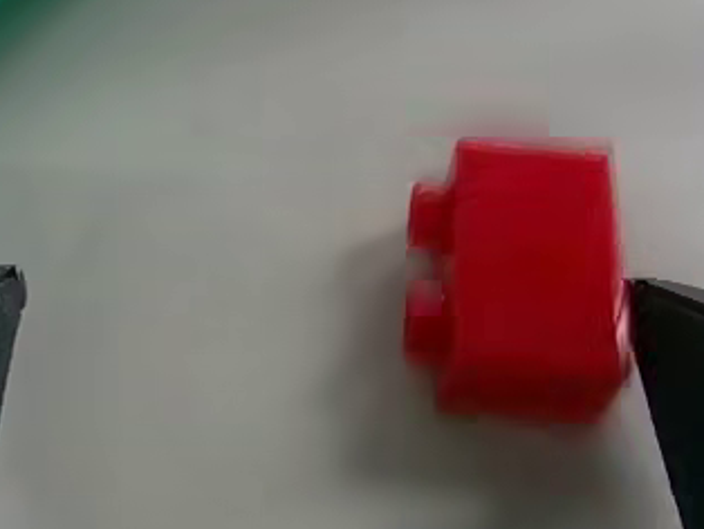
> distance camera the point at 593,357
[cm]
10.0 centimeters.
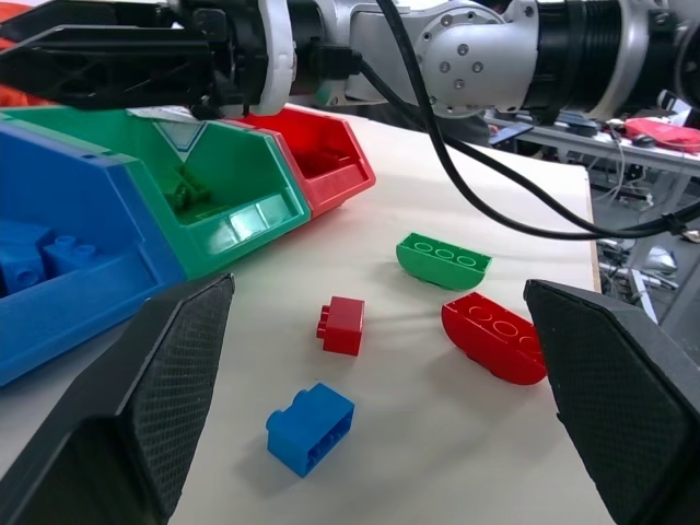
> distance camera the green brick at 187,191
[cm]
32.9 centimeters.
